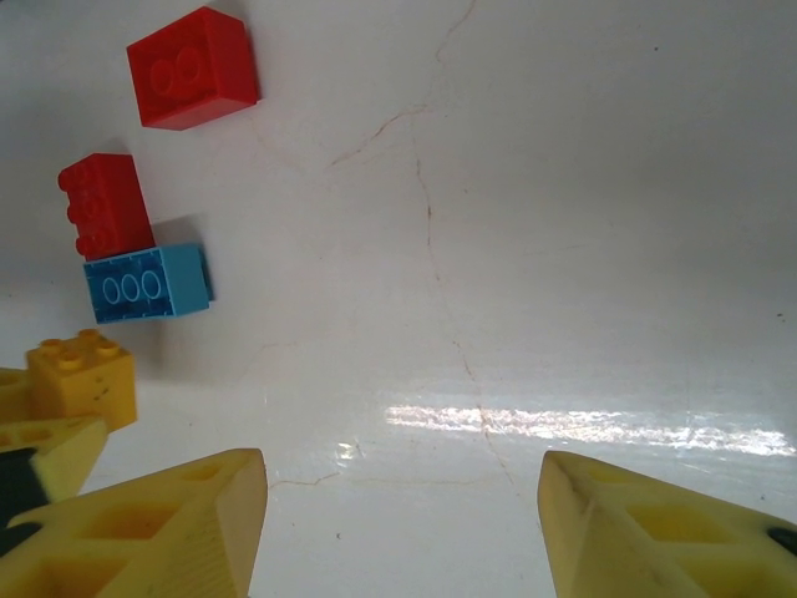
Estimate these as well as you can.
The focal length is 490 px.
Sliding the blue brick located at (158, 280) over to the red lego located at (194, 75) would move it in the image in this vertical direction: up.
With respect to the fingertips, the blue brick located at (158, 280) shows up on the left side of the frame.
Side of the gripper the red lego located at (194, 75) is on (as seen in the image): left
